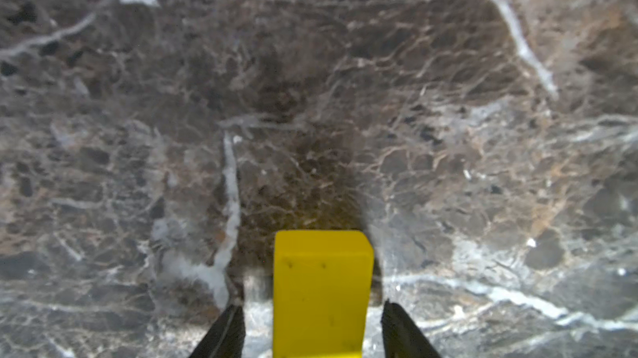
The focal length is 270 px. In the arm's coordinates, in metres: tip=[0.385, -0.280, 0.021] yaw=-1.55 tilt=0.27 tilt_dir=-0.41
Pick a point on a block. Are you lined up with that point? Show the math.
Block: at (321, 304)
Going straight down, the gripper lands at: (309, 315)
Gap right in the picture ≈ 0.002 m
Gap up in the picture ≈ 0.014 m
Picture right, in the arm's axes = (cos(yaw), sin(yaw)) = (cos(-1.55), sin(-1.55)) = (0.021, -1.000)
Picture up, in the arm's axes = (-sin(yaw), cos(yaw)) = (1.000, 0.021)
Move = gap right · picture right + gap up · picture up = 0.002 · (0.021, -1.000) + 0.014 · (1.000, 0.021) = (0.014, -0.002) m
Goal = tip + move = (0.385, -0.280) + (0.014, -0.002) = (0.399, -0.282) m
Length of the move = √(0.014² + (-0.002)²) = 0.014 m
Lined up (within 0.02 m)? 0.014 < 0.02, so yes
